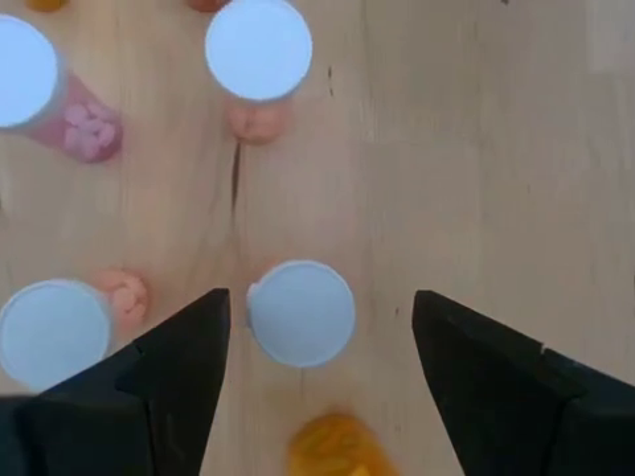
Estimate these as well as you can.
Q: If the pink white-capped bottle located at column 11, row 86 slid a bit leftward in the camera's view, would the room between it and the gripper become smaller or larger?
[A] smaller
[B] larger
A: [B]
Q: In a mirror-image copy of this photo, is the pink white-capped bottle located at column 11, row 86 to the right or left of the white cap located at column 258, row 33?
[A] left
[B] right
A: [B]
